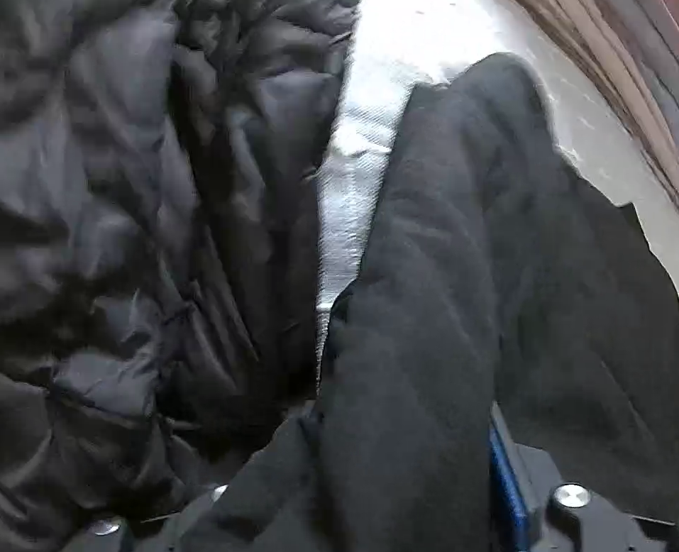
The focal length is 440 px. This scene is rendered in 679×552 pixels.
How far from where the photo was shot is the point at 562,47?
1.763 feet

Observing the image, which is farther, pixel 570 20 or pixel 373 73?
pixel 570 20

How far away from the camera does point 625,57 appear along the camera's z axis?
0.53 meters

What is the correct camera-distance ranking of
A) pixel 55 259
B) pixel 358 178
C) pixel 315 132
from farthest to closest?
pixel 358 178 → pixel 315 132 → pixel 55 259

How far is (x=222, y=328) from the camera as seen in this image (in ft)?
0.39

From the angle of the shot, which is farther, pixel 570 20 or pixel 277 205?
pixel 570 20

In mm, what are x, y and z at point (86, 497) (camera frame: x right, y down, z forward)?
(-53, 43, 69)

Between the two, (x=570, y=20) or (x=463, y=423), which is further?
(x=570, y=20)

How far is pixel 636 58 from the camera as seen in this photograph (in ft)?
1.77

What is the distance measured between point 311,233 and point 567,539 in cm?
11.8

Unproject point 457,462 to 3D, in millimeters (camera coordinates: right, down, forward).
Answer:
(25, 40, 85)

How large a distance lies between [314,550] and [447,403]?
44 millimetres

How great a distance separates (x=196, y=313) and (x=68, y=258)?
0.05 m

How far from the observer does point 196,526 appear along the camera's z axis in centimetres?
6.7

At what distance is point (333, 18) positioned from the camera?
15.8cm

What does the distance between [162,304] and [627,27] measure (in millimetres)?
753

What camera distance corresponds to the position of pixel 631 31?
0.51m

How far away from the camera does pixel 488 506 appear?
3.26 inches

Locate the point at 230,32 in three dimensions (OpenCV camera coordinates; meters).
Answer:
(-0.042, -0.089, 0.141)

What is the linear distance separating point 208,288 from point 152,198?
0.03 m

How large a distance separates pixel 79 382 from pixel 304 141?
101 mm

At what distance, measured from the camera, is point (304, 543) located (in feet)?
0.23

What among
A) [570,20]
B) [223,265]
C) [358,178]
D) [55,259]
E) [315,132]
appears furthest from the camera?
[570,20]
